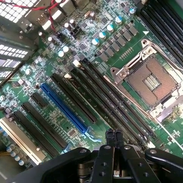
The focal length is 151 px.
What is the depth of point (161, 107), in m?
0.21
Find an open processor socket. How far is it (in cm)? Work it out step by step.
Position in the image: (152, 80)
Edge pixels: (132, 59), (174, 106)
Span in the image = √((174 - 132)² + (106 - 59)²) = 63 px
Real span ≈ 8.5 cm
Distance = focal length · real span / span in the image = 151 · 8.5 / 63 = 20.4 cm
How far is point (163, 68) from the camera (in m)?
0.20
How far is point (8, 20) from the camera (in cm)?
16.2
